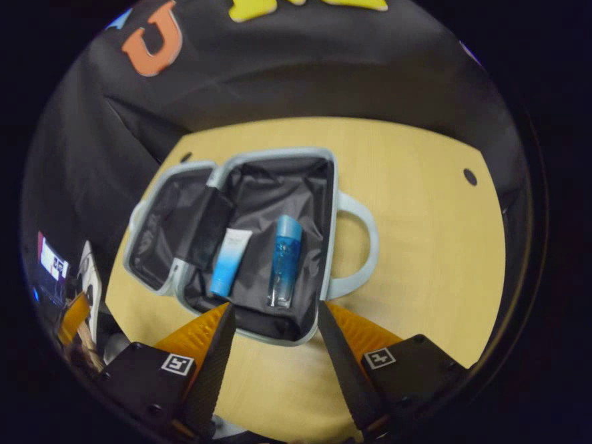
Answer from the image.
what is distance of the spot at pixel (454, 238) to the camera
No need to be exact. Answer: 36 centimetres
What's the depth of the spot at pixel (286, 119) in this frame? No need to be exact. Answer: 66 centimetres
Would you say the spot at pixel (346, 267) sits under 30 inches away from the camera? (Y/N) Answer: Y
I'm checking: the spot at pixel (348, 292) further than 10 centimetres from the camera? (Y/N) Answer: Y
